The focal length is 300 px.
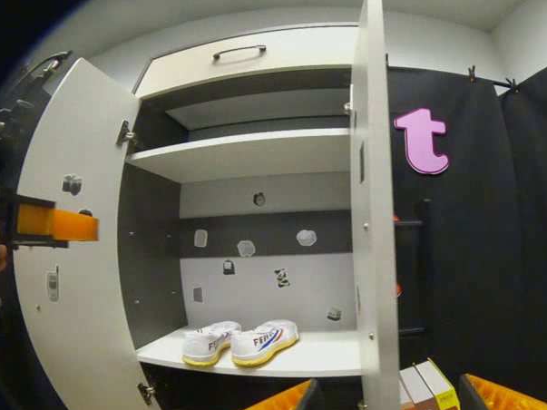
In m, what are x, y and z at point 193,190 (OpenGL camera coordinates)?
(-0.239, 0.054, -0.833)

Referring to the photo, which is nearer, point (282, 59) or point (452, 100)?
point (282, 59)

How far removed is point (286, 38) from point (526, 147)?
3.083ft

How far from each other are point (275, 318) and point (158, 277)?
0.334m

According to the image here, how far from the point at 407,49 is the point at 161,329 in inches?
79.63

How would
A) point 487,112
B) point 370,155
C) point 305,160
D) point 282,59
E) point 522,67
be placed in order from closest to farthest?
1. point 370,155
2. point 282,59
3. point 305,160
4. point 487,112
5. point 522,67

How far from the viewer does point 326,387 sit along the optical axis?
1.975ft

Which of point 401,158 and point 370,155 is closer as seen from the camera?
point 370,155

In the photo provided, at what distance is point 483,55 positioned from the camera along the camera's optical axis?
4.656 ft

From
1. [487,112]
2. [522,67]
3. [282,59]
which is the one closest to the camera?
[282,59]

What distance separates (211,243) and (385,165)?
66.7 cm

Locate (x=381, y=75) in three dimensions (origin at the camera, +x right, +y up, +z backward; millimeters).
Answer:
(76, 123, -205)

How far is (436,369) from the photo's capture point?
431mm

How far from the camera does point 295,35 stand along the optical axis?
543mm

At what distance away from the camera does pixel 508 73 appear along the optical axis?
1.286 m

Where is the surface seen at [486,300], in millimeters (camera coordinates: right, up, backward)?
(662, -343, -683)

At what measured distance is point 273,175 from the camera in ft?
2.602

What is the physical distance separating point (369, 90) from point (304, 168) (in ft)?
1.728

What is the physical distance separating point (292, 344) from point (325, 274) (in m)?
0.230

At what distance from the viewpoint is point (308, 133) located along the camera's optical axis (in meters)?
0.522

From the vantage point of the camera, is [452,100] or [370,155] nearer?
[370,155]

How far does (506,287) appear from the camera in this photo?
26.58 inches

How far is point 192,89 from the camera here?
596mm
